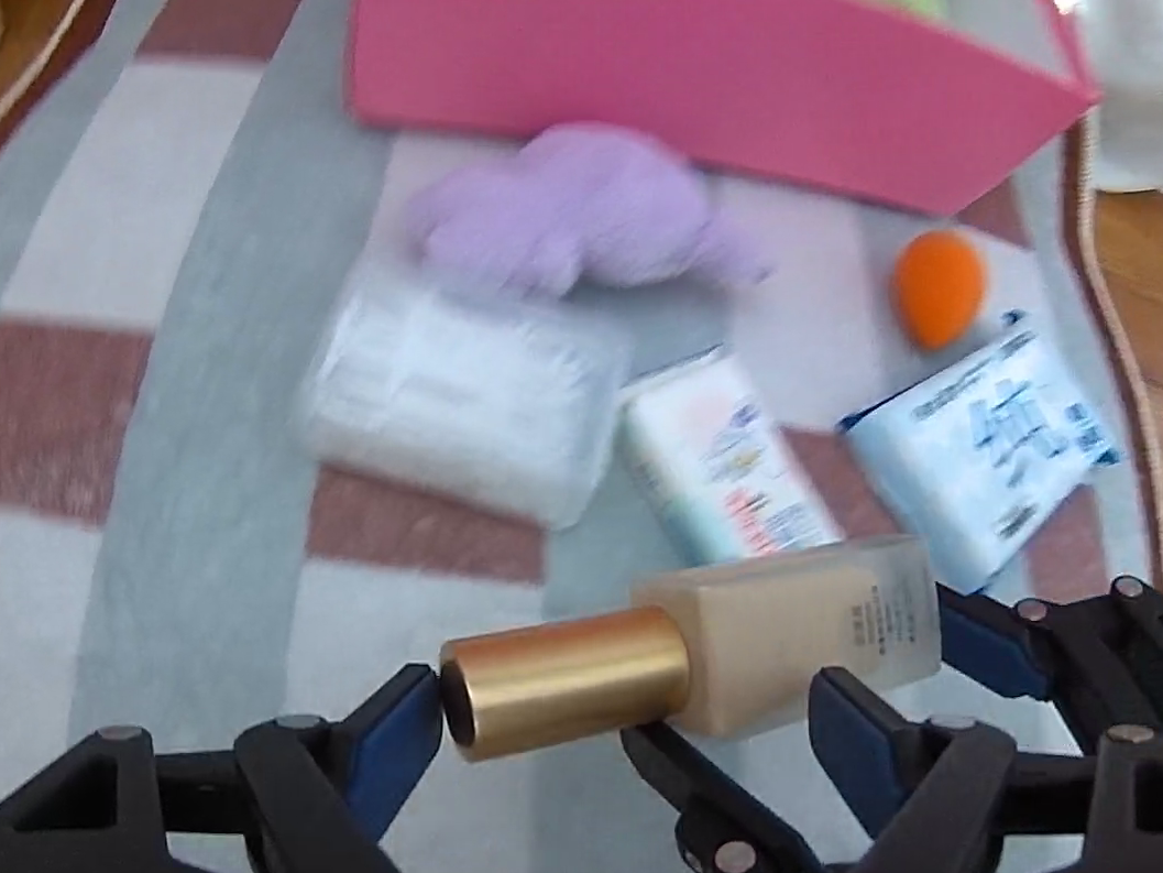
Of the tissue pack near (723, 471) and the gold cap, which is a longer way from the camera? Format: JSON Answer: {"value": "tissue pack"}
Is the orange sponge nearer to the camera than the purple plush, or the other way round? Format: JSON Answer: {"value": "purple plush"}
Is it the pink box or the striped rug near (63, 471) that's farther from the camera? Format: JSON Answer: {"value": "pink box"}
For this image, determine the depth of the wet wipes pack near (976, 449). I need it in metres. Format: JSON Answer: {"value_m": 0.305}
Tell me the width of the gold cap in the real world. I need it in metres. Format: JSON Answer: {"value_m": 0.021}
